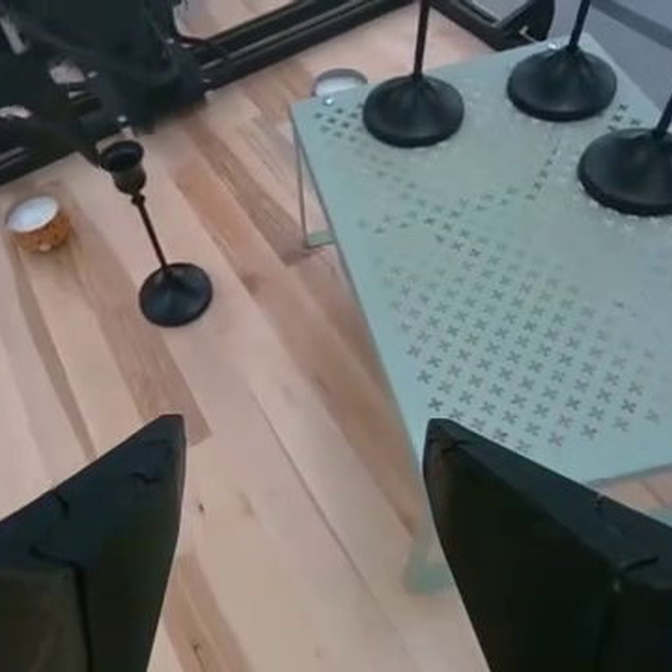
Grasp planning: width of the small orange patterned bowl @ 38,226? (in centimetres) Side to side, the width of the small orange patterned bowl @ 38,226 is about 5.5cm.
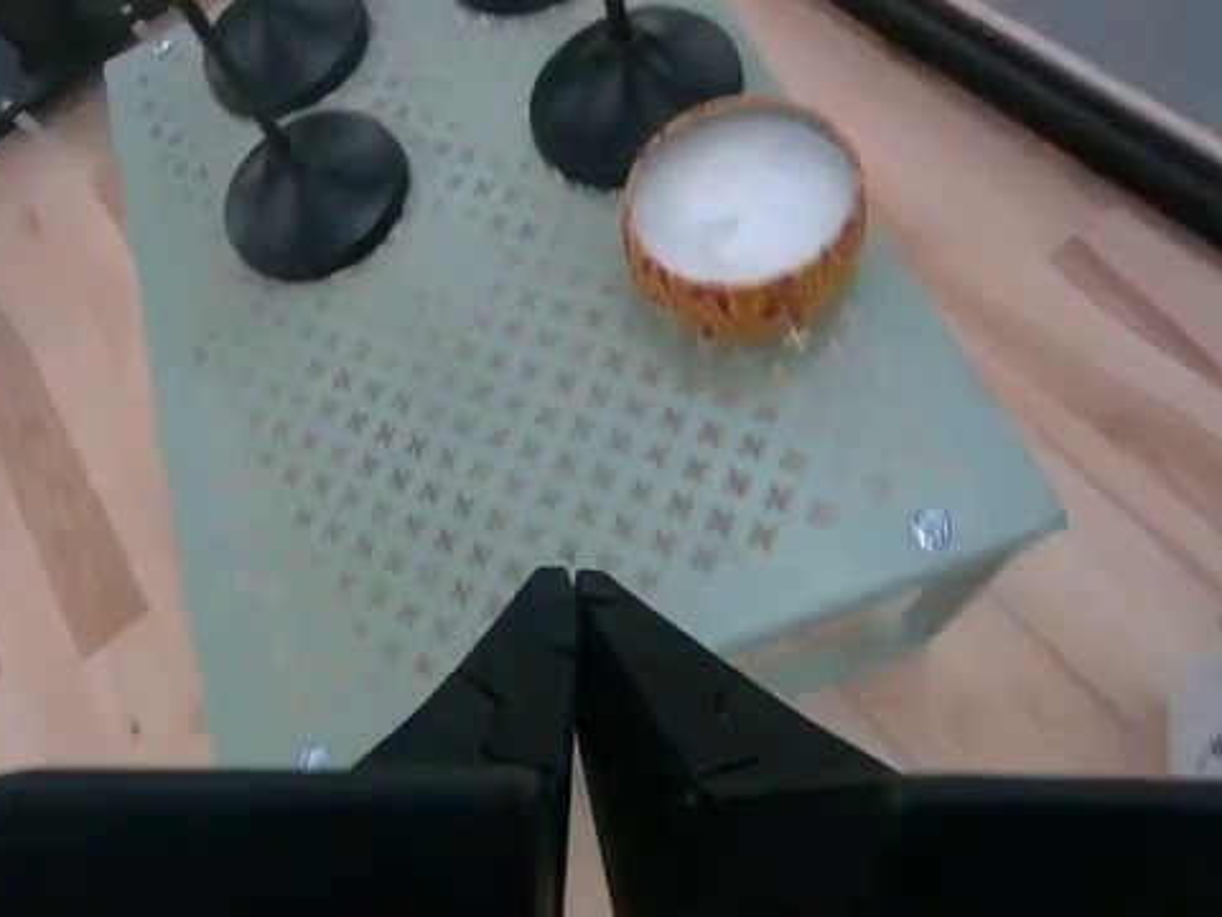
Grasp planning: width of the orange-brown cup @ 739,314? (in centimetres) Side to side, the width of the orange-brown cup @ 739,314 is about 5.9cm.
